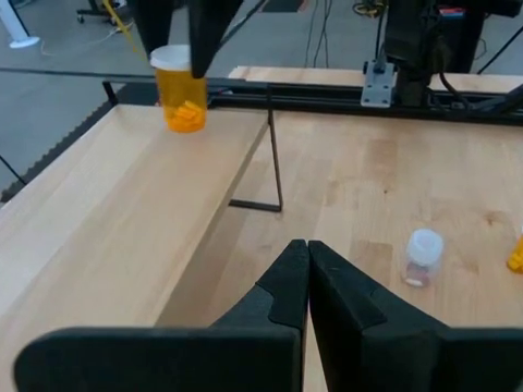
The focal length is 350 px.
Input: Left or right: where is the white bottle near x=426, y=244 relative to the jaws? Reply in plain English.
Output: To bring the tool in line with the white bottle near x=426, y=244, nudge it right.
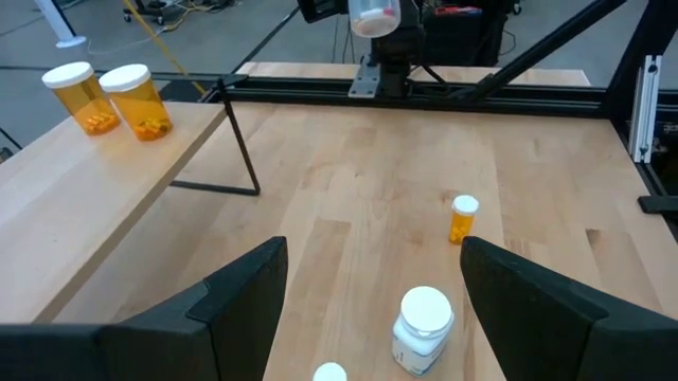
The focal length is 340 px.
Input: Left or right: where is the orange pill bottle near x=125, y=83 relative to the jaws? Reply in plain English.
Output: To bring the tool in line with the orange pill bottle near x=125, y=83, nudge it left.
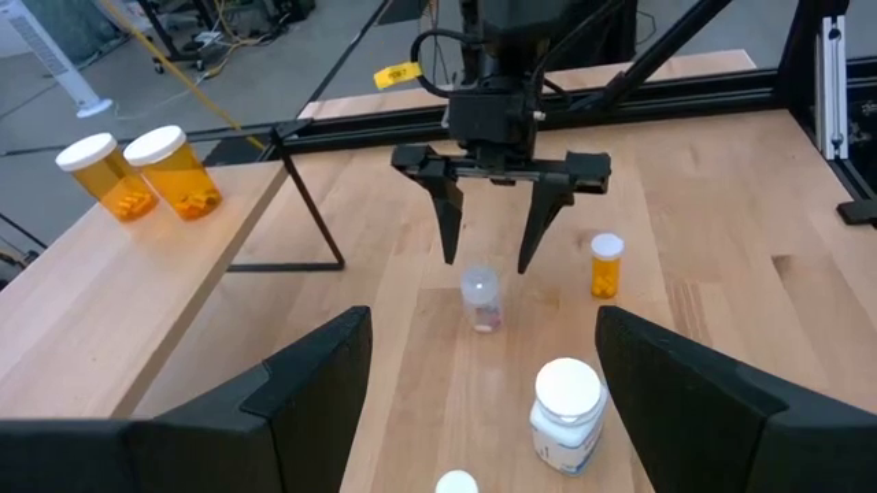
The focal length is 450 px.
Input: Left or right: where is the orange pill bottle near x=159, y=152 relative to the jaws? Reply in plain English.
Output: To bring the tool in line with the orange pill bottle near x=159, y=152, nudge it left.
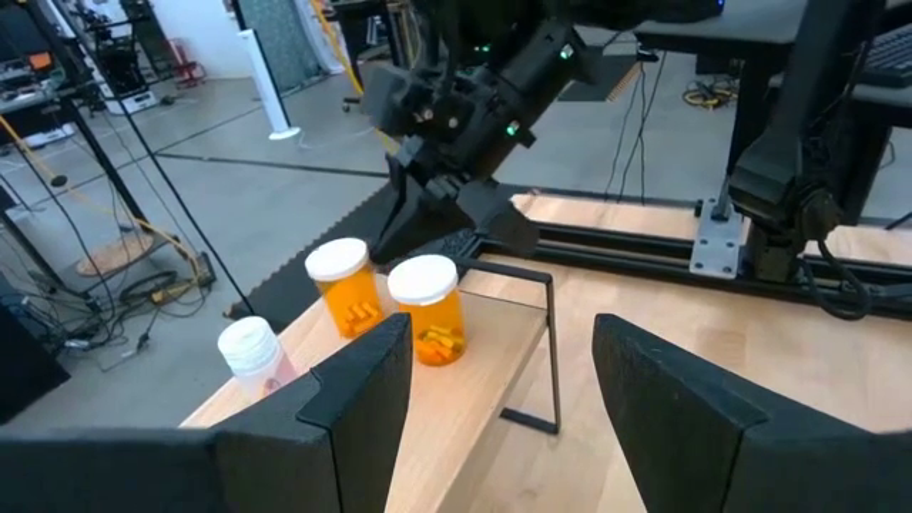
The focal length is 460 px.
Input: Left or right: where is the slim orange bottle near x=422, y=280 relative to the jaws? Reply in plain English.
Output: To bring the tool in line with the slim orange bottle near x=422, y=280, nudge it left.
